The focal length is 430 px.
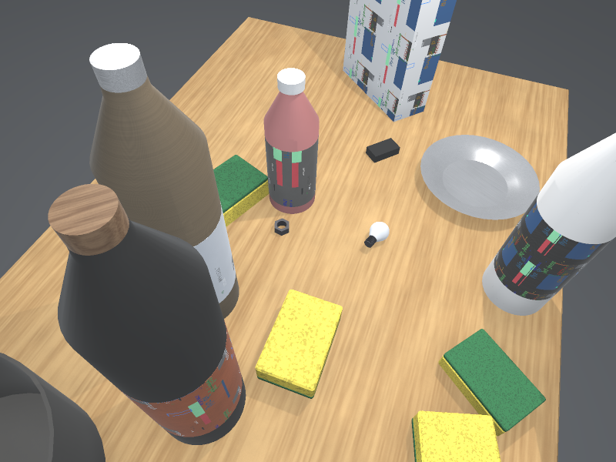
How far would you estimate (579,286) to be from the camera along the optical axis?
153.5 cm

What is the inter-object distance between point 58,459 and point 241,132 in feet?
1.650

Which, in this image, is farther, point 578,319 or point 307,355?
point 578,319

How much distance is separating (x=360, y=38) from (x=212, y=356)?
23.72 inches

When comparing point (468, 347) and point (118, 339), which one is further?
point (468, 347)

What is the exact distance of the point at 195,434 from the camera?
1.242 ft

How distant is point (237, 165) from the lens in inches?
23.38

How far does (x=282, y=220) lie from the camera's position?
57.0cm

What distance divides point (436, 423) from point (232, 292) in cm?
24.8

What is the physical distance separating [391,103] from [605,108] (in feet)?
6.712

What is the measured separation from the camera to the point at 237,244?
55.8cm

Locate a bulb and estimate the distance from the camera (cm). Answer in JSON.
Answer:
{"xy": [377, 233], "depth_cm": 54.7}

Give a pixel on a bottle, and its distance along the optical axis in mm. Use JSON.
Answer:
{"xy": [159, 164], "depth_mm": 296}

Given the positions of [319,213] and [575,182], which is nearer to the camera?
[575,182]

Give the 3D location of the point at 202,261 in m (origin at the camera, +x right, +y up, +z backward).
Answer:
(-0.066, -0.019, -0.265)

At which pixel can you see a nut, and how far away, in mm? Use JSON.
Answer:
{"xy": [282, 222], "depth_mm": 574}

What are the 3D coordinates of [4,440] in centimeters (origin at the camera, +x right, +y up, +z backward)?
(-29.4, -20.2, -41.1)

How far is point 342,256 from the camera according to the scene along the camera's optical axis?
1.806 feet

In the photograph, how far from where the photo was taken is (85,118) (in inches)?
79.10

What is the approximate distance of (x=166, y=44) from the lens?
240.5cm
